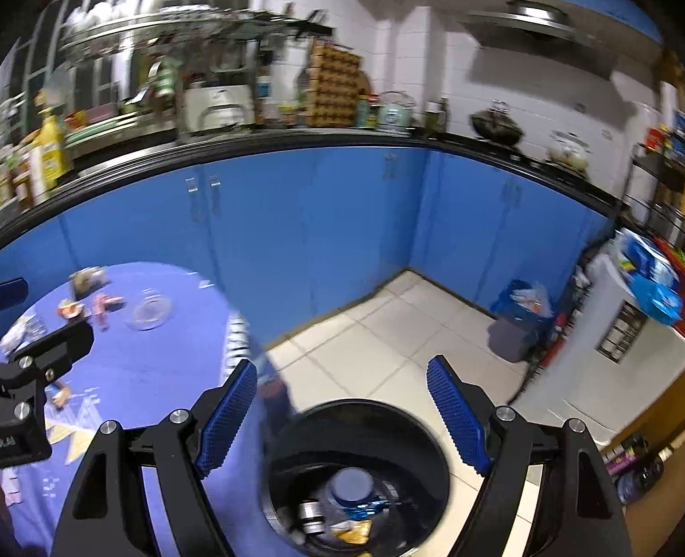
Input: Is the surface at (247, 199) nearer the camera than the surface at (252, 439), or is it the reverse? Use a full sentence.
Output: Of the surface at (247, 199) and the surface at (252, 439), nearest the camera position is the surface at (252, 439).
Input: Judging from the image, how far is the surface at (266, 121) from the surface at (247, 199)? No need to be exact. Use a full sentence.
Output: Between the surface at (266, 121) and the surface at (247, 199), the distance is 590 mm.
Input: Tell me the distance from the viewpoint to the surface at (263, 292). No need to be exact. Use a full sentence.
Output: Looking through the camera, the surface at (263, 292) is about 892 mm away.
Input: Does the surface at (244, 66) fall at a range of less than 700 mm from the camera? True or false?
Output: false
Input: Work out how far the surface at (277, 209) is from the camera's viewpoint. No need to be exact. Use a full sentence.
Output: The distance between the lens and the surface at (277, 209) is 783 mm.
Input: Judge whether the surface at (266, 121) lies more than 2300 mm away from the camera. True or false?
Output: false
